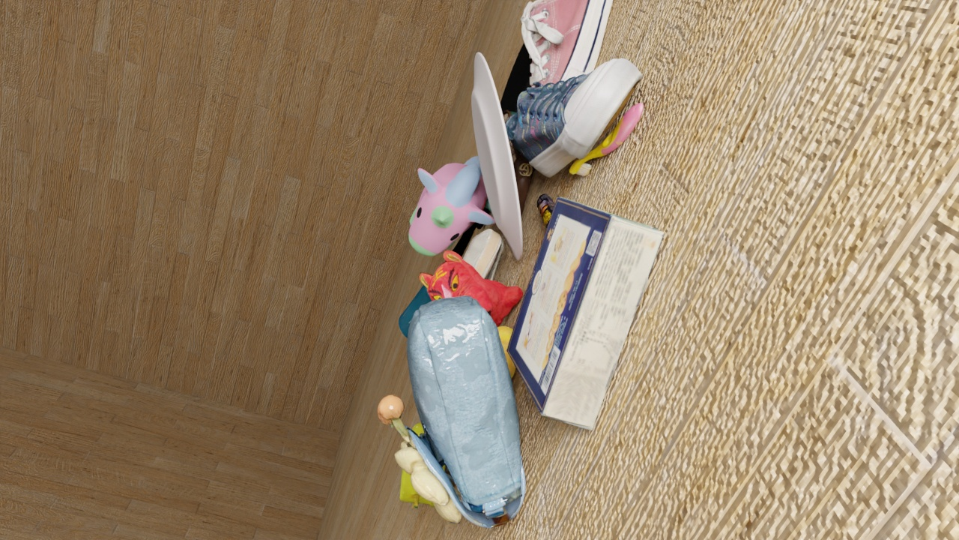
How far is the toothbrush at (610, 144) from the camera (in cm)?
61.1
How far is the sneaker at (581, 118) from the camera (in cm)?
63.7
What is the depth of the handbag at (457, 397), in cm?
59.3
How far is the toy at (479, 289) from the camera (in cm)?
78.1
